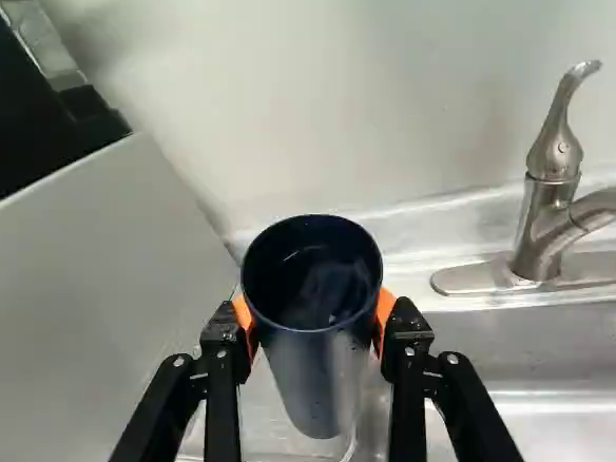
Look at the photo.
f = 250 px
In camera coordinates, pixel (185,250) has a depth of 0.391 m.
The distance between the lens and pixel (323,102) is 0.370 m.
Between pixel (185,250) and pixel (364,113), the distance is 0.337 m.
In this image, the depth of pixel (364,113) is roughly 0.368 m.
